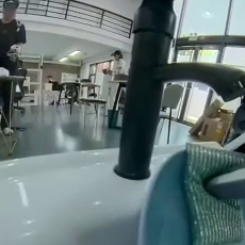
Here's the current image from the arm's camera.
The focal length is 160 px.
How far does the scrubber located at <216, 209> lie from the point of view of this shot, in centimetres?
13.6
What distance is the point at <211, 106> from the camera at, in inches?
121.0
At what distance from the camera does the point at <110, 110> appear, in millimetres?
2663
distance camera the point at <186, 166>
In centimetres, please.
15.7
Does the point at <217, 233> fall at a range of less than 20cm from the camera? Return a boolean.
true
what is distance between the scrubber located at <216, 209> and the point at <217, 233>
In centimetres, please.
2.8
